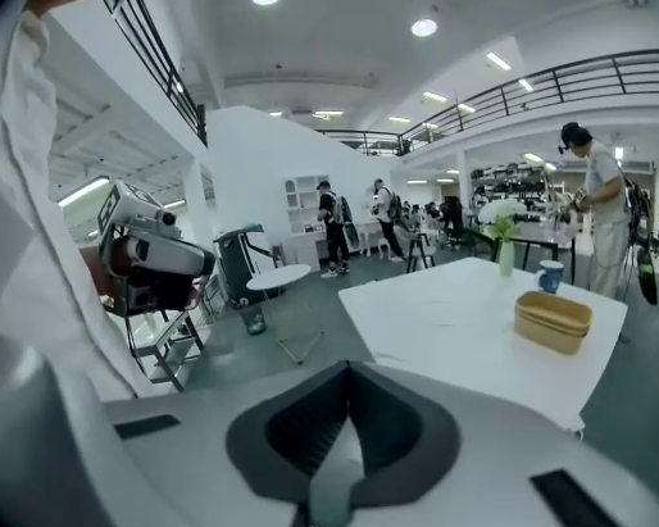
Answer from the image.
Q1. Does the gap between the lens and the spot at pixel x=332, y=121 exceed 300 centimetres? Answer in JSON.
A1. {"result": true}

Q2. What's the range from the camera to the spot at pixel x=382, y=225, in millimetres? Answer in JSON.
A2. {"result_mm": 3549}

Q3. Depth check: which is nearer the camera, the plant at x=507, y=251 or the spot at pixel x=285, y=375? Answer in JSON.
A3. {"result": "plant at x=507, y=251"}

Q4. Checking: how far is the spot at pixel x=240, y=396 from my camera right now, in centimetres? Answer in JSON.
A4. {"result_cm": 117.3}

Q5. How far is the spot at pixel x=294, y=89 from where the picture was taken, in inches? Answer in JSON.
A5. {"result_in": 141.6}

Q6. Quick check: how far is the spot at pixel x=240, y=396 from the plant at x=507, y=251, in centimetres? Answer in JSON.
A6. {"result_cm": 174.7}

